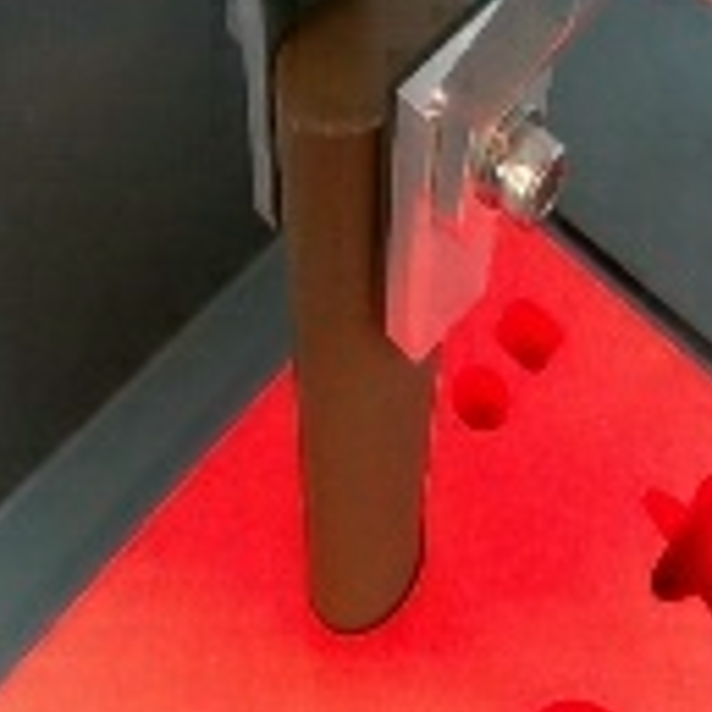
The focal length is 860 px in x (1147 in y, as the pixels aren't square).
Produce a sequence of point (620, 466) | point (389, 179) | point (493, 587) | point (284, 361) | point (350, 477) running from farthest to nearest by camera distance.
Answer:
point (284, 361), point (620, 466), point (493, 587), point (350, 477), point (389, 179)

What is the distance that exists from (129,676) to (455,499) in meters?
0.094

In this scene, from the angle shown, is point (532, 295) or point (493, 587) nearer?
point (493, 587)

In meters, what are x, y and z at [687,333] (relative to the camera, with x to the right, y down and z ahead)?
(0.127, -0.006, 0.334)

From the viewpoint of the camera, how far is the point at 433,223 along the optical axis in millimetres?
127

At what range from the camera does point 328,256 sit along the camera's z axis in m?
0.138

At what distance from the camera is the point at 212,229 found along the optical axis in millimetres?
320

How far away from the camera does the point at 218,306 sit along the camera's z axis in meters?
0.327

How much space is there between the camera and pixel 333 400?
16.3cm

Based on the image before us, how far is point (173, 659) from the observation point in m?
0.212

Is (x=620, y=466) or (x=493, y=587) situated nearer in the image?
(x=493, y=587)

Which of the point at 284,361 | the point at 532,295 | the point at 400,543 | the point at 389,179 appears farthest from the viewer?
the point at 284,361

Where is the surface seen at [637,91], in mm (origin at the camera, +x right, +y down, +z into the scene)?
(109, -77, 340)

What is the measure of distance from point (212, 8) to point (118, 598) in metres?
0.153

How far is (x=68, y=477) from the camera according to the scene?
288 millimetres

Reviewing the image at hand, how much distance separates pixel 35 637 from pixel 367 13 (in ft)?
0.636

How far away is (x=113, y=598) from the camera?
0.218 metres

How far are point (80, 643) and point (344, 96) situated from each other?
13.8cm

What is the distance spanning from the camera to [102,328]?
0.293m

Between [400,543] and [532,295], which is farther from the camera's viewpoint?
[532,295]

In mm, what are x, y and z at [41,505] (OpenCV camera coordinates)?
(-105, 37, 283)

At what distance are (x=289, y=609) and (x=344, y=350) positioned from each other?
8.5 cm

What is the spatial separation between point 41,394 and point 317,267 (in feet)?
0.568
